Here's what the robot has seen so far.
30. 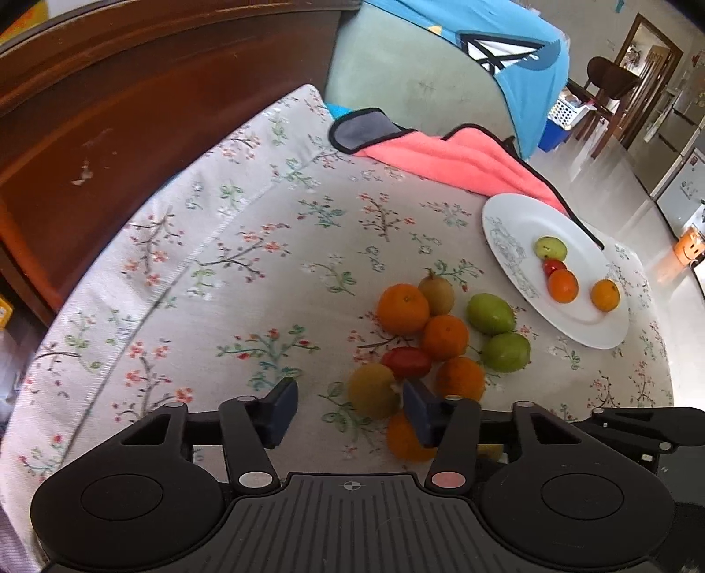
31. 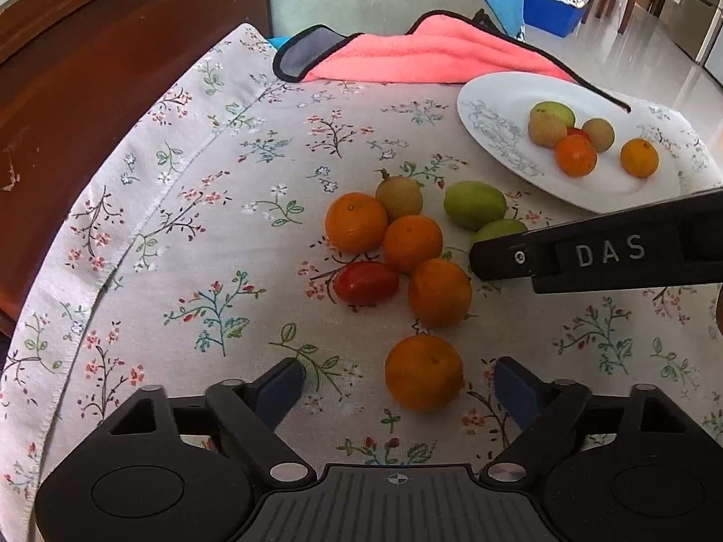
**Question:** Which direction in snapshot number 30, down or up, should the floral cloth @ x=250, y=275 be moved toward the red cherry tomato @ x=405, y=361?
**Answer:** down

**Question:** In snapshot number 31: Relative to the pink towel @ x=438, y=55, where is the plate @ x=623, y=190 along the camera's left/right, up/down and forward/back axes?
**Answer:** right 13.4 centimetres, then down 14.5 centimetres, then back 6.8 centimetres

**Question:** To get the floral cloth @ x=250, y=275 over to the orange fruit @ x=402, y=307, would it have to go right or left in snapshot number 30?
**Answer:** right

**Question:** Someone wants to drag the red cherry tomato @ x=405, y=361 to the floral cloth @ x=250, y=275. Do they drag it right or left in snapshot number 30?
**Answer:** left

